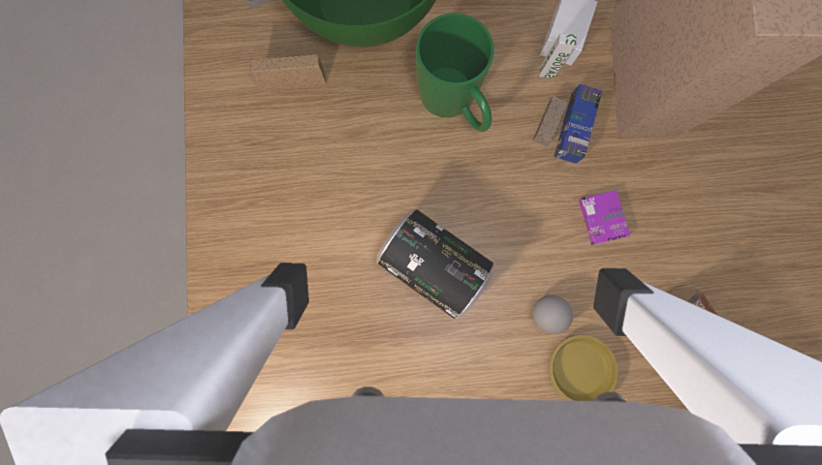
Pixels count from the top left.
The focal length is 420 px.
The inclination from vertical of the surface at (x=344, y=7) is 90°.
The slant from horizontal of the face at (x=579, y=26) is 0°.
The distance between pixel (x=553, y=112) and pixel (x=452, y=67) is 14 cm.
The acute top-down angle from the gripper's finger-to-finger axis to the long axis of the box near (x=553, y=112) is 67°.
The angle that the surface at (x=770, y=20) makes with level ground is 0°.
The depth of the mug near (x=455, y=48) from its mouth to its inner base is 9 cm.
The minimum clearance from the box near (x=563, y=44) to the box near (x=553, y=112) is 3 cm.
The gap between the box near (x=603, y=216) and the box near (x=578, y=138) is 4 cm.
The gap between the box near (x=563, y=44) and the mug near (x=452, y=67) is 8 cm.
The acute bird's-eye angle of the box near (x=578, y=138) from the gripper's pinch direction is 73°.
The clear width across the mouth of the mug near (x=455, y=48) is 7 cm.
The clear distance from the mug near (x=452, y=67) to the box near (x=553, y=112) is 7 cm.
